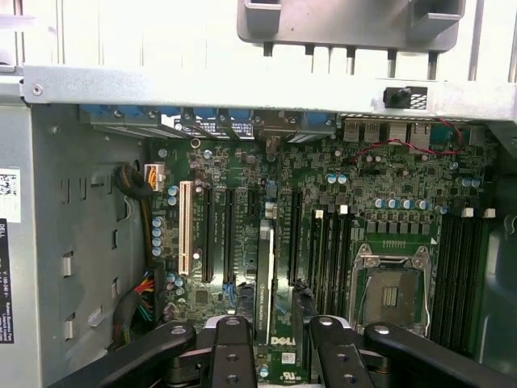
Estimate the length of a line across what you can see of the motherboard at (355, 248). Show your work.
Real span: about 30.5 cm
Endpoints: (164, 267), (484, 236)
Span in pixels = sqrt((484 - 164)^2 + (267 - 236)^2) = 321 px
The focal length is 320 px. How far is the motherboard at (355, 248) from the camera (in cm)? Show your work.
Depth = focal length * real span / span in pixels = 320 * 30.5 / 321 = 30.4 cm
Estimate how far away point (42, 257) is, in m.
0.162
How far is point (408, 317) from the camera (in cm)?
30.8
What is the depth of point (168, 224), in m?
0.300
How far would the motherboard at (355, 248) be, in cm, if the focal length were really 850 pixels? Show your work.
Depth = focal length * real span / span in pixels = 850 * 30.5 / 321 = 80.8 cm
